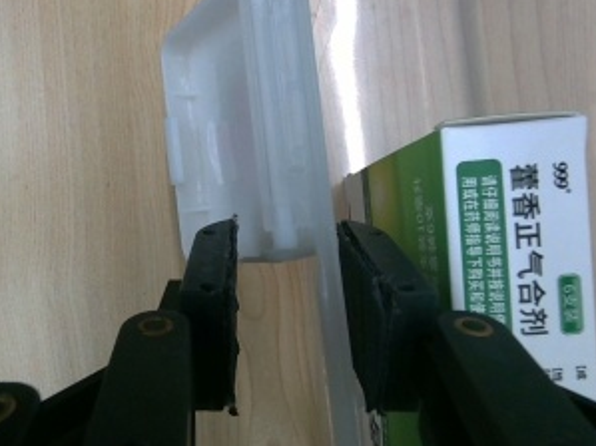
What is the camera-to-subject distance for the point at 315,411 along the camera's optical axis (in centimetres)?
18.1

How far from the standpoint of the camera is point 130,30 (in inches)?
6.92

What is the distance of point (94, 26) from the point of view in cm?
17.5

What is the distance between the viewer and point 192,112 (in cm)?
14.7

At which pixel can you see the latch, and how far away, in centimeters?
(174,152), 15.2 centimeters

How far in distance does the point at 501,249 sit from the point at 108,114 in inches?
6.10

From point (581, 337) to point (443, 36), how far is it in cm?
13.7

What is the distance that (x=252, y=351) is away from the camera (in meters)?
0.18

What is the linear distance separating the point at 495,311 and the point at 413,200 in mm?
30

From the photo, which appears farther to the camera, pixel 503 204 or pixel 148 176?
pixel 148 176

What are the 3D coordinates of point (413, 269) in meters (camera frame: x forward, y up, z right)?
(0.081, -0.009, 0.021)

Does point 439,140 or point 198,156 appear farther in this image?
point 198,156

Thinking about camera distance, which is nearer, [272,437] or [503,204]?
[503,204]

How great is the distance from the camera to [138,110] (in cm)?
17.6

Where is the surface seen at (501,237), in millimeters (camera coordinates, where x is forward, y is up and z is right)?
(91, -3, 40)

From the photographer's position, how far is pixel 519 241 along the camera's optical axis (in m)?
0.09

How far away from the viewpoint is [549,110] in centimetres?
19.0

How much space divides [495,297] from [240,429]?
130 millimetres
